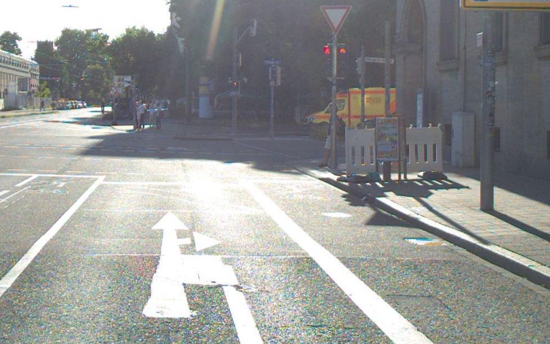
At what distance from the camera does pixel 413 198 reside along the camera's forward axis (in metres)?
15.5

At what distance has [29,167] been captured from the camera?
71.4 feet

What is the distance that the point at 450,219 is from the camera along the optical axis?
1279 centimetres

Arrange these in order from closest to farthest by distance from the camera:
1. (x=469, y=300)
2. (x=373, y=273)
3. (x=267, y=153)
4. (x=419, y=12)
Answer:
(x=469, y=300), (x=373, y=273), (x=419, y=12), (x=267, y=153)

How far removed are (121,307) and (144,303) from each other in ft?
0.94

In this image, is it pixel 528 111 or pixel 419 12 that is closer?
pixel 528 111

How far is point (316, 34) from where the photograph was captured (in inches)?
2327

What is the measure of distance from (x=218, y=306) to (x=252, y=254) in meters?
2.71

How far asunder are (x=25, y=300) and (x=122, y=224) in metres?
5.14

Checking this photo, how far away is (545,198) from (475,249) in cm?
445

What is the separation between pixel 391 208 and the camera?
1493cm

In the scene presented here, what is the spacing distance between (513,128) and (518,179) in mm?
2323

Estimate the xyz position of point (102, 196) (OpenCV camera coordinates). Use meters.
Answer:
(-2.99, 0.42, 15.49)

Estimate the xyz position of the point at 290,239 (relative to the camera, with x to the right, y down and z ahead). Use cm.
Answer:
(18, 78, 1113)

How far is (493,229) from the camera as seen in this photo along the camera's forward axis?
38.4ft

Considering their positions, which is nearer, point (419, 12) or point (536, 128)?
point (536, 128)

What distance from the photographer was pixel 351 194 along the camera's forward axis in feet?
56.9

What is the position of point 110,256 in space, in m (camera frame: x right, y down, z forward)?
(-1.71, 0.83, 9.30)

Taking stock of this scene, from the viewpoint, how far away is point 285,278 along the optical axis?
27.7 feet

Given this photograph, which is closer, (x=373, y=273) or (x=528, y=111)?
(x=373, y=273)

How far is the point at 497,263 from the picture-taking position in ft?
32.6

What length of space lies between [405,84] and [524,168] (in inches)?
403

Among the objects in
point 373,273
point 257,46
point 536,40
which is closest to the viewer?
point 373,273
